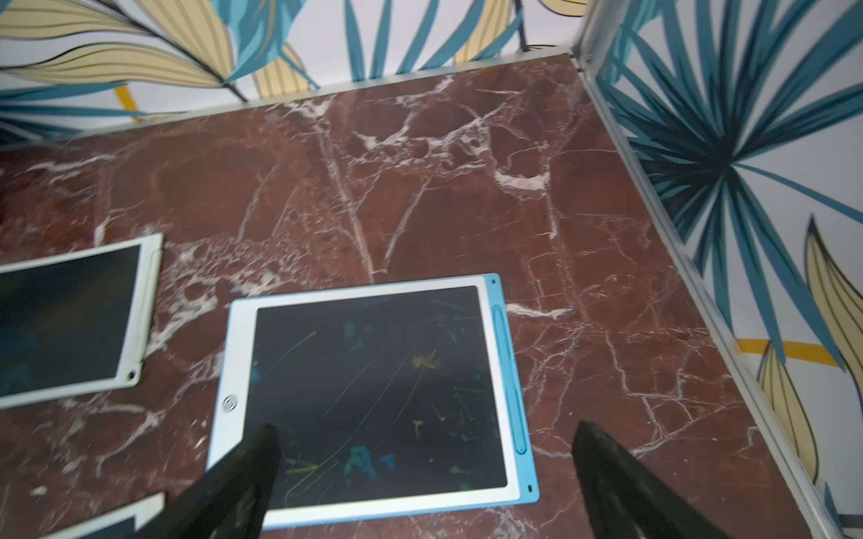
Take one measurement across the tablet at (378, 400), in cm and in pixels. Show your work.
Physical span ≈ 28.6 cm
Edge pixels: (215, 418), (520, 386)
Apparent span = √((520 - 215)² + (418 - 386)²) = 307 px
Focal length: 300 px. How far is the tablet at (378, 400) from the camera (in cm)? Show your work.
Distance = focal length × physical span / apparent span = 300 × 28.6 / 307 = 27.9 cm
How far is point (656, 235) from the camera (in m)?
0.334
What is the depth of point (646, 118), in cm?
40.6
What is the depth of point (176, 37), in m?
0.378
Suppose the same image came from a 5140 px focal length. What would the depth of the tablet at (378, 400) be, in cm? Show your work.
Distance = focal length × physical span / apparent span = 5140 × 28.6 / 307 = 478.8 cm
